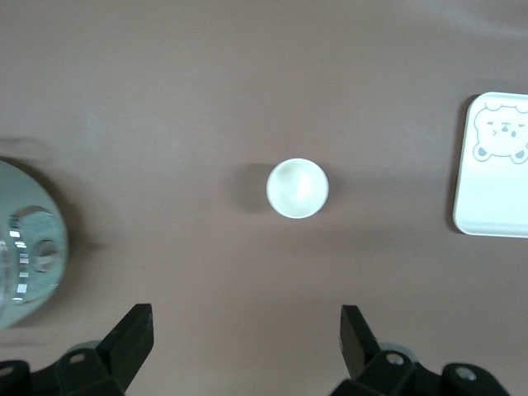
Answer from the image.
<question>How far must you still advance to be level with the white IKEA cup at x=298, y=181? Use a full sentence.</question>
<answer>The approach depth from the fingertips to the white IKEA cup at x=298, y=181 is about 27.0 cm.</answer>
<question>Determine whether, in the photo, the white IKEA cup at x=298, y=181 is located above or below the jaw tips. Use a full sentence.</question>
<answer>In the photo, the white IKEA cup at x=298, y=181 is above the jaw tips.</answer>
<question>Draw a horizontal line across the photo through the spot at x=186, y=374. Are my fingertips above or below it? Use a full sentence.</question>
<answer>The fingertips appear above the spot at x=186, y=374 in the photo.</answer>
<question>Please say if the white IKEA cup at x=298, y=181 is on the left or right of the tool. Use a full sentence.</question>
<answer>Measured against the claw, the white IKEA cup at x=298, y=181 lies right.</answer>
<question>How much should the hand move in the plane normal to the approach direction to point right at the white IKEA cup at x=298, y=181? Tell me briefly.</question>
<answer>It's 5.2 cm right and 6.5 cm up.</answer>
